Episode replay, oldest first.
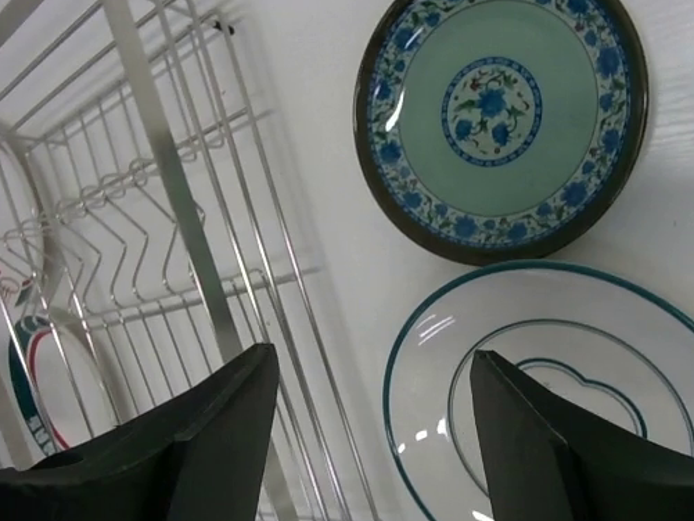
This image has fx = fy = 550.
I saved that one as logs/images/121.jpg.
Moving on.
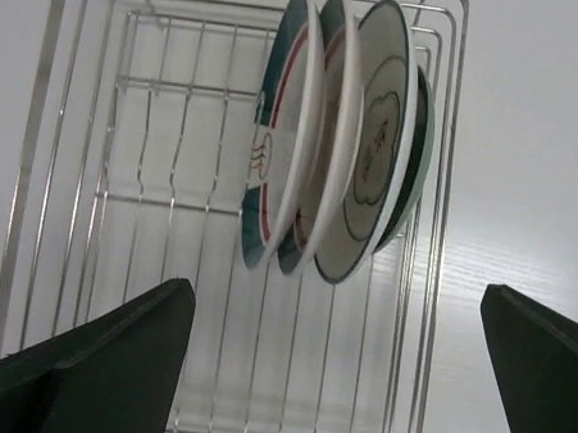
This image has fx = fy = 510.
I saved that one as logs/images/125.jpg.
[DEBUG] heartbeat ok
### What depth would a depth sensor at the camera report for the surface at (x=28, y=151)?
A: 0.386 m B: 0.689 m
A: 0.386 m

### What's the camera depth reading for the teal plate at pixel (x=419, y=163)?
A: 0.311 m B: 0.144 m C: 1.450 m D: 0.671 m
A: 0.311 m

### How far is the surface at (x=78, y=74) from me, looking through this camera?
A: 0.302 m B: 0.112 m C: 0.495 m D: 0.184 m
C: 0.495 m

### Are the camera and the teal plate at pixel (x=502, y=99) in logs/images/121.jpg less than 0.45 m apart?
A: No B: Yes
B: Yes

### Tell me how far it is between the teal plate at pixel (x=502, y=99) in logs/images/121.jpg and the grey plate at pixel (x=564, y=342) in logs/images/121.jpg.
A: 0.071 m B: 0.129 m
B: 0.129 m

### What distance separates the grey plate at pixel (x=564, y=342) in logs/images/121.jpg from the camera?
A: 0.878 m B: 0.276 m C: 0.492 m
B: 0.276 m

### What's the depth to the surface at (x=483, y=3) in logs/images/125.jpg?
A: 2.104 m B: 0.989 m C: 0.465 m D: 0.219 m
C: 0.465 m

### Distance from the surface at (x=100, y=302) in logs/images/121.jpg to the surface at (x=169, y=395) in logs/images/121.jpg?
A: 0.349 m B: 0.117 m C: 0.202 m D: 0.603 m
B: 0.117 m

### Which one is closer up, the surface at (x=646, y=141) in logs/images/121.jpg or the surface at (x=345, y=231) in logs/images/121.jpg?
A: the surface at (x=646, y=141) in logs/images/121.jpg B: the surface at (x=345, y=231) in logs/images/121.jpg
A: the surface at (x=646, y=141) in logs/images/121.jpg

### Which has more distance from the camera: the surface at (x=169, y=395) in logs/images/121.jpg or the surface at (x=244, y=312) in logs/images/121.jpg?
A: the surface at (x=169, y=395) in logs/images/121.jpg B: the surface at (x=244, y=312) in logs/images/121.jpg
A: the surface at (x=169, y=395) in logs/images/121.jpg

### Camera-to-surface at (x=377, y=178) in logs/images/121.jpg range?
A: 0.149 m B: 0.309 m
B: 0.309 m

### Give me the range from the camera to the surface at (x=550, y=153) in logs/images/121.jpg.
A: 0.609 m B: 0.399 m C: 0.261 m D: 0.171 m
C: 0.261 m

